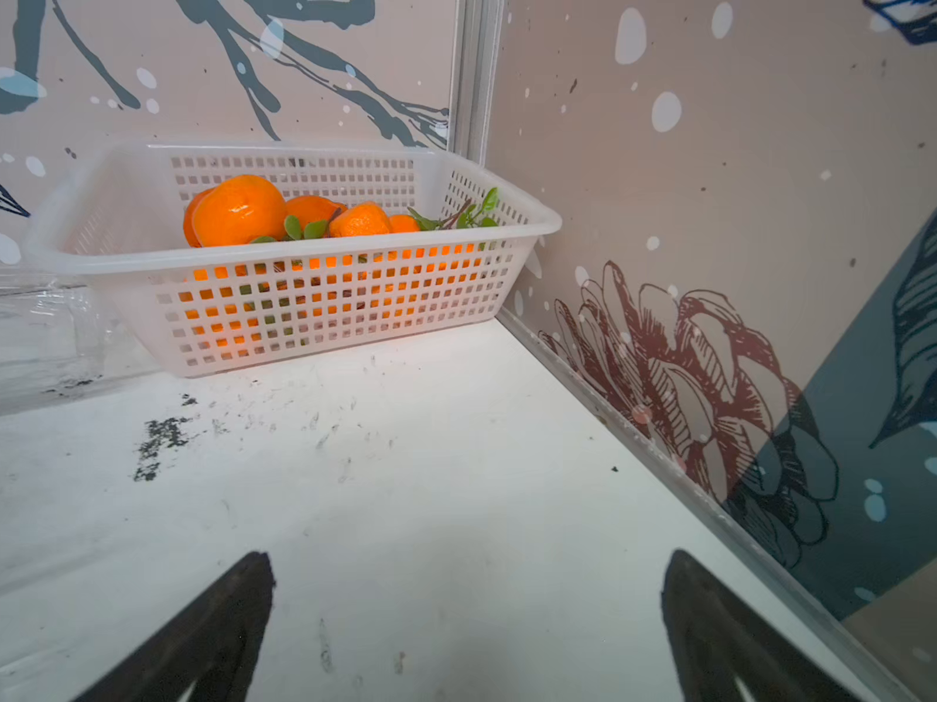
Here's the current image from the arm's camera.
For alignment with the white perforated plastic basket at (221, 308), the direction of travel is left.
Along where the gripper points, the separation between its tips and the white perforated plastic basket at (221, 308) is 169 mm.
